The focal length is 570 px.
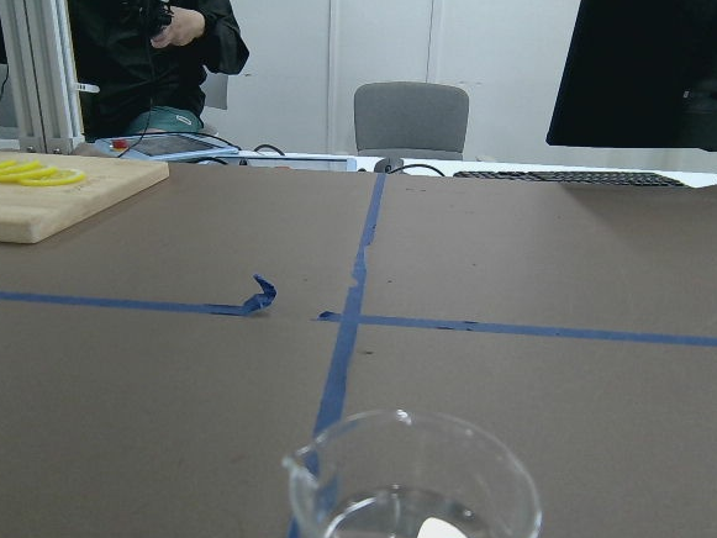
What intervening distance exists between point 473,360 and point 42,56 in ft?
2.025

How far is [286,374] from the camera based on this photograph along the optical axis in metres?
0.267

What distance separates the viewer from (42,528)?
0.178 m

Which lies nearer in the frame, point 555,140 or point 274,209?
point 274,209

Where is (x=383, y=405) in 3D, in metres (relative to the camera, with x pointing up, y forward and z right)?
(-0.059, 0.247, 0.011)

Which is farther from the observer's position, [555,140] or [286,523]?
[555,140]

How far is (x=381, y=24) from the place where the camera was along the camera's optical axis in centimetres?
240.5

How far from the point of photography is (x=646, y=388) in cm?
26.9

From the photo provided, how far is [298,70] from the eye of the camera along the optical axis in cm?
248.5

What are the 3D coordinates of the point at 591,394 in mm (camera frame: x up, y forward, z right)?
(-58, 262, 107)

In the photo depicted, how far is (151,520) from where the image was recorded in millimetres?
183

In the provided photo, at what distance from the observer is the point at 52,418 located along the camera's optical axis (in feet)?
0.752

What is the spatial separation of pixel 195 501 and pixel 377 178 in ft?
1.704

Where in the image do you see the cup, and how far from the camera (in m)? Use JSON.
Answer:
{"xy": [412, 495], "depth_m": 0.198}

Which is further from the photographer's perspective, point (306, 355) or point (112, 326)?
point (112, 326)

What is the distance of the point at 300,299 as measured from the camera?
1.132 ft

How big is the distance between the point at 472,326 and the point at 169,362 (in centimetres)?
16.2

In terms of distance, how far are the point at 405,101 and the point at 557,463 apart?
207.3 centimetres
